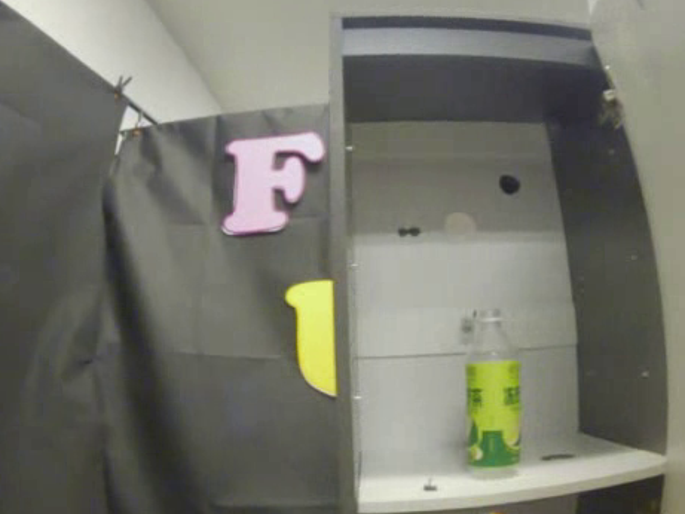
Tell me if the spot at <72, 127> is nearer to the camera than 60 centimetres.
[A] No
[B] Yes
A
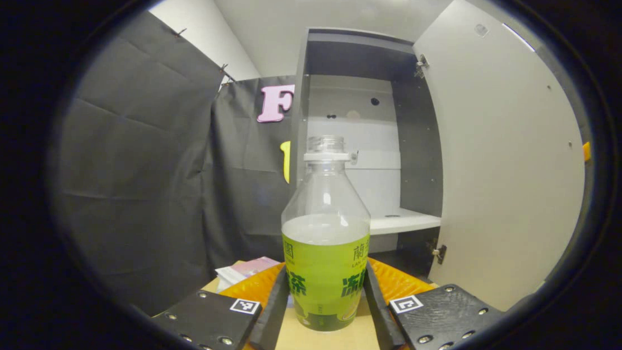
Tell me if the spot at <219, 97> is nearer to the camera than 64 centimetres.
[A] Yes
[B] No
B
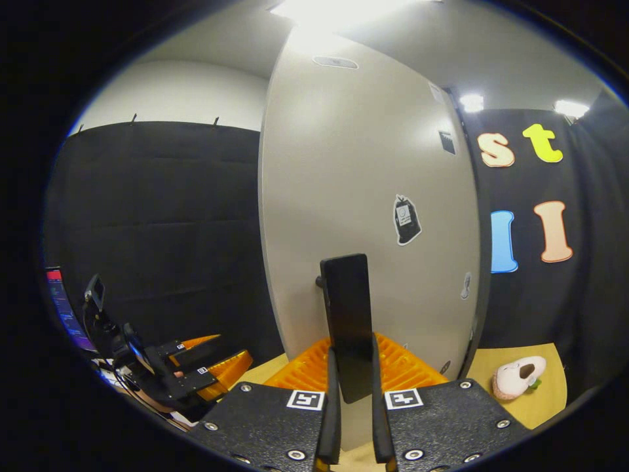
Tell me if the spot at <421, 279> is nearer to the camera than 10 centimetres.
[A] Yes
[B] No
B
